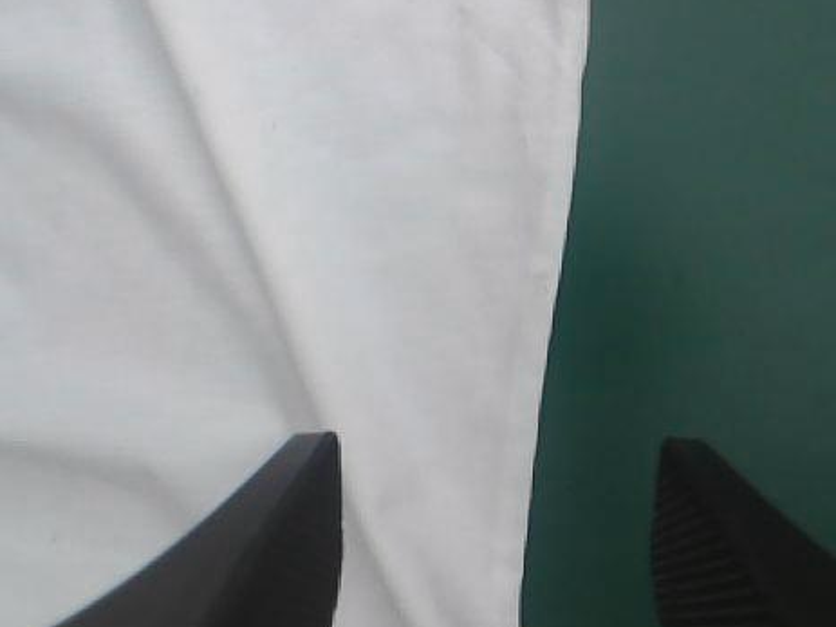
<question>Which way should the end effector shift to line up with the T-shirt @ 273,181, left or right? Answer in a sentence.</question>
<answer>Horizontally, the T-shirt @ 273,181 is offset from the gripper to the left.</answer>
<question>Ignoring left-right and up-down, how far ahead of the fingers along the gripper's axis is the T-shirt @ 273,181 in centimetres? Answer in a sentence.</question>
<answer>The along-axis distance from the fingertips to the T-shirt @ 273,181 works out to 15.2 centimetres.</answer>
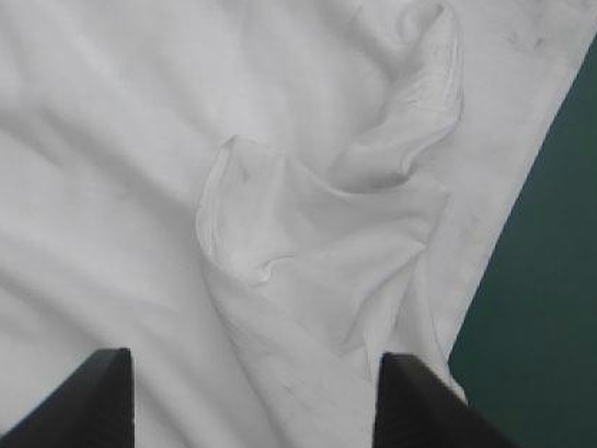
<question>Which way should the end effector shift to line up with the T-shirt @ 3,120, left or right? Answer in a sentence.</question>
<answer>Horizontally, the T-shirt @ 3,120 is offset from the gripper to the left.</answer>
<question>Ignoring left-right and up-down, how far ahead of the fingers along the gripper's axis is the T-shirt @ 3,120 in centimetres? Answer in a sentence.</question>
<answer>The along-axis distance from the fingertips to the T-shirt @ 3,120 works out to 21.2 centimetres.</answer>
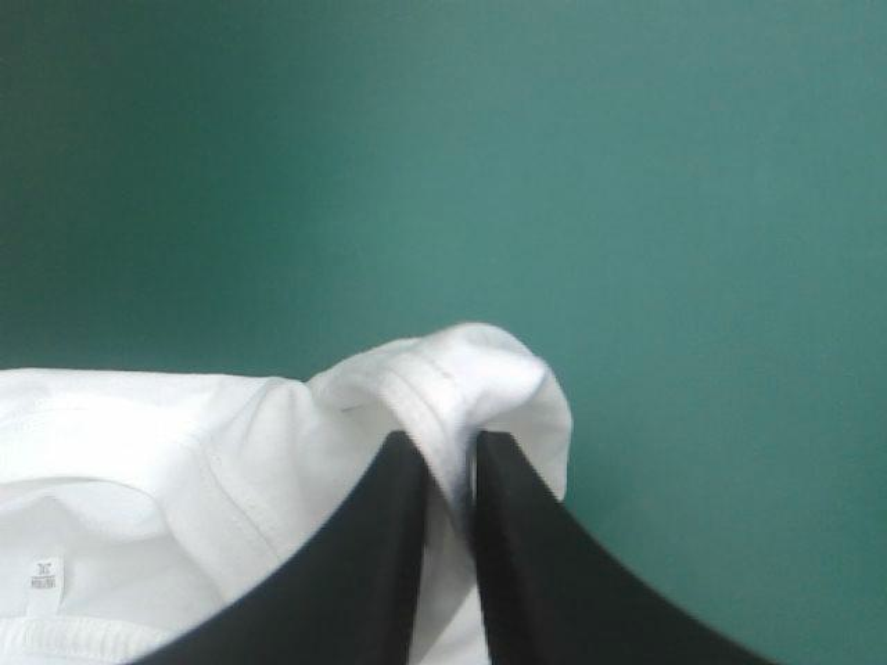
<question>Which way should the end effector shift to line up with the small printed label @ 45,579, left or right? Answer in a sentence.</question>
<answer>Horizontally, the small printed label @ 45,579 is offset from the gripper to the left.</answer>
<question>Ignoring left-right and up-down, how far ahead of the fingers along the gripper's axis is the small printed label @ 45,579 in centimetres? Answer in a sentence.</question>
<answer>The along-axis distance from the fingertips to the small printed label @ 45,579 works out to 4.6 centimetres.</answer>
